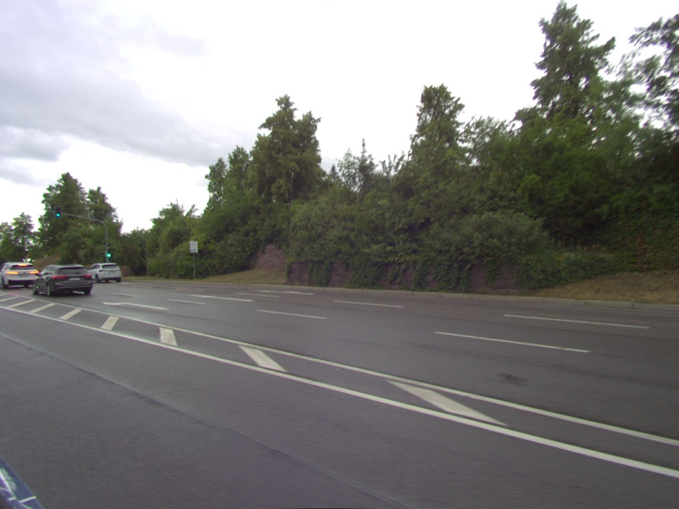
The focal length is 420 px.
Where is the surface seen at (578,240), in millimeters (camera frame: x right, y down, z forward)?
(9028, -505, 16237)

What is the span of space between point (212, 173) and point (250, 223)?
113ft

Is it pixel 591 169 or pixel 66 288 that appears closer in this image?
pixel 591 169

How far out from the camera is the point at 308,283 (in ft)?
70.7

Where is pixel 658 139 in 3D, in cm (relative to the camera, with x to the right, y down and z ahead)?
(956, -334, 1293)

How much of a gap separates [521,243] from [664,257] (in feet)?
13.9

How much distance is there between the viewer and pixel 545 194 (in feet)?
52.4

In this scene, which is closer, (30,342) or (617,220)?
(30,342)

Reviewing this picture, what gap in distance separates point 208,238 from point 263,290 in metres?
12.7

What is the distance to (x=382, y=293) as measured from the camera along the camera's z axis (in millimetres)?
17687

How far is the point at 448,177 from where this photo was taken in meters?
19.6

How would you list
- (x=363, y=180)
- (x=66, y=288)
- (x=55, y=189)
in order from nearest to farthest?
(x=66, y=288) → (x=363, y=180) → (x=55, y=189)

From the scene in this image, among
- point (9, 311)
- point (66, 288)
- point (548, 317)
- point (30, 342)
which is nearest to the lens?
point (30, 342)

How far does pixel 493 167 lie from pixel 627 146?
464 cm

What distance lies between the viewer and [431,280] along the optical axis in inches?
662

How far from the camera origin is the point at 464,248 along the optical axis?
16132 millimetres

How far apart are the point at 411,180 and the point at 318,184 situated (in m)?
12.9

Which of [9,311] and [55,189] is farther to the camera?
[55,189]

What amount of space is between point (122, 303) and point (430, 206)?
13.4 meters

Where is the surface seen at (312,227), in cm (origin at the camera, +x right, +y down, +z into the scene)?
(-146, -140, 2236)

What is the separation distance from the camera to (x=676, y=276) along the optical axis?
44.0ft

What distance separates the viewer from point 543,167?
16549 millimetres

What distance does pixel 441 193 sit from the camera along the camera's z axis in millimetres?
18820
